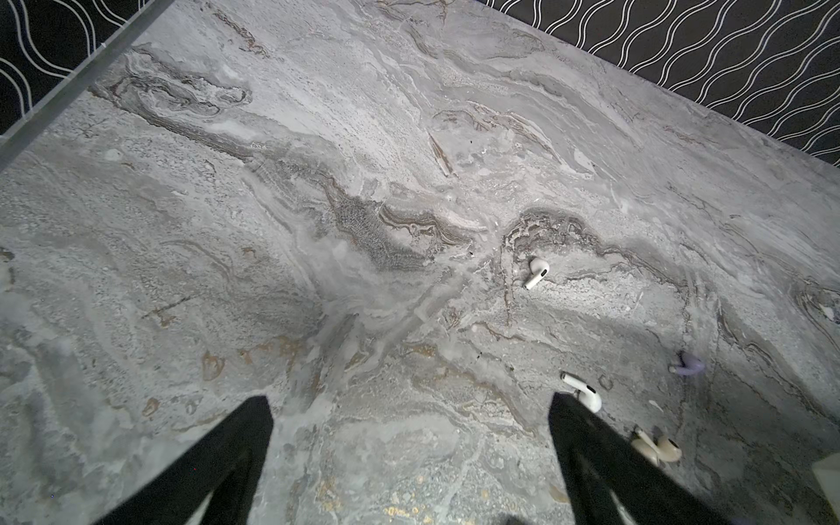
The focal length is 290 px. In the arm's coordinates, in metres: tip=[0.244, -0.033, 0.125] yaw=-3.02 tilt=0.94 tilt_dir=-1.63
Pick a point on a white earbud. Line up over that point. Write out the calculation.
White earbud: at (538, 263)
Going straight down, the gripper lands at: (367, 407)
Gap right in the picture ≈ 0.148 m
Gap up in the picture ≈ 0.108 m
Picture right, in the arm's axes = (cos(yaw), sin(yaw)) = (cos(-3.02), sin(-3.02)) = (-0.993, -0.121)
Picture up, in the arm's axes = (-sin(yaw), cos(yaw)) = (0.121, -0.993)
Move = gap right · picture right + gap up · picture up = 0.148 · (-0.993, -0.121) + 0.108 · (0.121, -0.993) = (-0.134, -0.125) m
New position = tip + move = (0.244, -0.033) + (-0.134, -0.125) = (0.110, -0.158) m
Length of the move = √((-0.134)² + (-0.125)²) = 0.183 m
Lined up before moving (within 0.02 m)? 0.183 ≥ 0.02, so no
